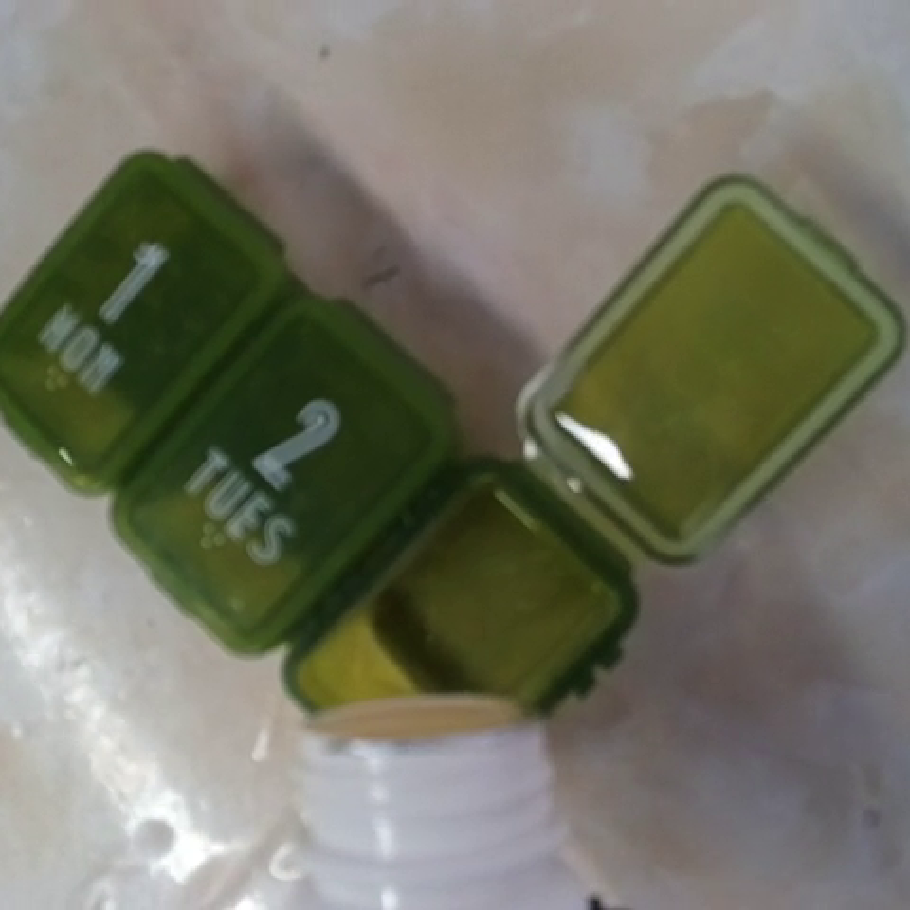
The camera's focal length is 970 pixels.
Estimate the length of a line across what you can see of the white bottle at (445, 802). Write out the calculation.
Physical size ≈ 2.2 cm
Edge pixels: (300, 802), (552, 802)
Apparent size = 552 - 300 = 252 px
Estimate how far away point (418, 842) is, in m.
0.076
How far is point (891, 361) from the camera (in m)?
0.101
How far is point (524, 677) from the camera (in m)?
0.115
